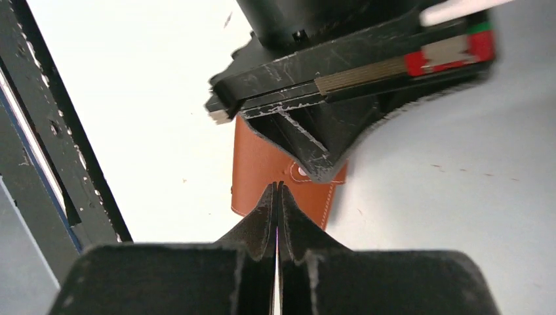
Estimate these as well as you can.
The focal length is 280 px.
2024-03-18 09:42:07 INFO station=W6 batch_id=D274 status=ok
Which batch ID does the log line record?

The log line records batch ID D274.

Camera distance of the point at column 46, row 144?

approx. 0.276 meters

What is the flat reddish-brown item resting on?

It is resting on a white surface.

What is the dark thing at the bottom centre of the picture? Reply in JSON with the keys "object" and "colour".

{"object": "gripper fingers", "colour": "black"}

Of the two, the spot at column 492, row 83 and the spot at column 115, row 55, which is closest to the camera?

the spot at column 492, row 83

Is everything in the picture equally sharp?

No, the dark gripper parts close to the camera look blurry.

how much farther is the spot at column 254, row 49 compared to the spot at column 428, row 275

approx. 0.081 meters

